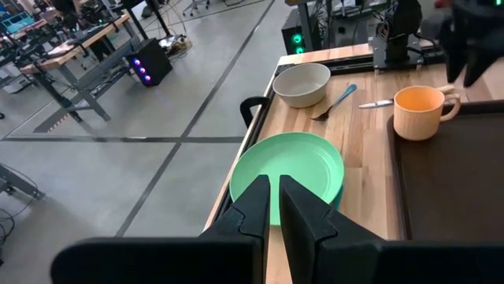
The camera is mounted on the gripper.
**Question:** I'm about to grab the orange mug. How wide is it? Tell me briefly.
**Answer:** Best guess: 140 millimetres.

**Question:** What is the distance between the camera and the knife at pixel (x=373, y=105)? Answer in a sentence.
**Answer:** It's about 673 millimetres away.

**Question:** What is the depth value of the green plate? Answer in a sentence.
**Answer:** It's roughly 633 millimetres from the lens.

